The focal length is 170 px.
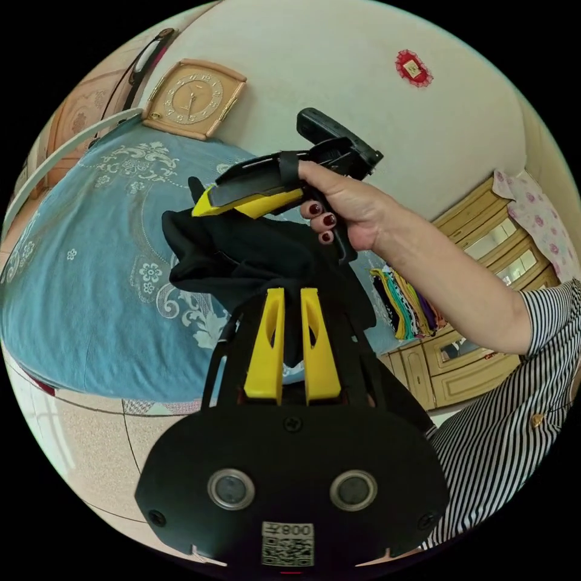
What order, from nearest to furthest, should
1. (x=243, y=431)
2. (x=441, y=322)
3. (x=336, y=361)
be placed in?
(x=243, y=431)
(x=336, y=361)
(x=441, y=322)

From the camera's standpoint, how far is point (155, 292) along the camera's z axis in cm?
22.1

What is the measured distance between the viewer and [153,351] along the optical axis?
0.183 m

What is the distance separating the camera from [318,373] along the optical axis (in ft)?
0.226

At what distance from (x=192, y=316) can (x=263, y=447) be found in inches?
10.20

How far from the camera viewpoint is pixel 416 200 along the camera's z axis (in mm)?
1148

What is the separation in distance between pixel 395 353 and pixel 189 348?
213.5 centimetres

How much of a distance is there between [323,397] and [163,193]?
0.502 meters

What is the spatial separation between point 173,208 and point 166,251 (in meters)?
0.133

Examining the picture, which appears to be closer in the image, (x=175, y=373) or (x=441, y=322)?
(x=175, y=373)

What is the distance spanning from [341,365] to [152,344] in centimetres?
25.4

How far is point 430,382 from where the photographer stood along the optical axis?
4.376ft

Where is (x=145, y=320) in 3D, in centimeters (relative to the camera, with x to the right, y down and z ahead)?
(-21.9, 3.7, 19.4)

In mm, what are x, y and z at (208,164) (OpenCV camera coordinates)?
(-302, -472, 454)

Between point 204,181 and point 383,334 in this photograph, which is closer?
point 204,181

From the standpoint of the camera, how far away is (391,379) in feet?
1.378

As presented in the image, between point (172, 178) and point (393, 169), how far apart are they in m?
1.331

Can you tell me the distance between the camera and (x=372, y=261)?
986 millimetres

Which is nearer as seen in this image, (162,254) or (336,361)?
(336,361)

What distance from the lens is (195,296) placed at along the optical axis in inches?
10.45

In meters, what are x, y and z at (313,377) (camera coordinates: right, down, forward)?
(0.009, 0.035, 0.067)

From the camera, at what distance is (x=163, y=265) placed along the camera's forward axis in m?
0.245

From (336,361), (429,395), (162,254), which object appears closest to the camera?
(336,361)
